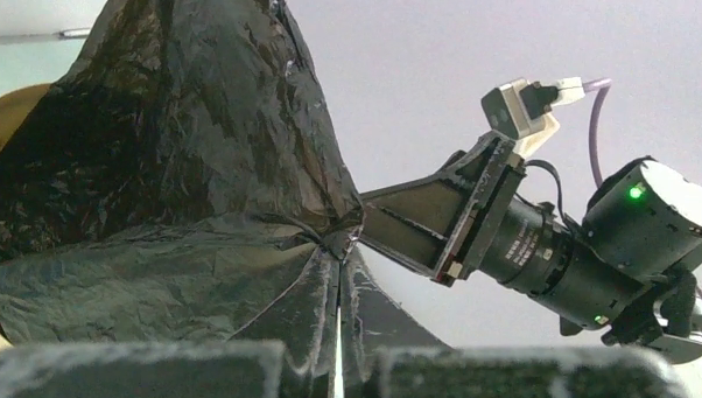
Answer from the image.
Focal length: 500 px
The z-distance from the camera to pixel x=37, y=131 is 13.0 inches.
Pixel x=495, y=123 appears at a camera distance of 14.5 inches.
From the viewpoint of this photo, pixel x=395, y=218 is 12.7 inches away.
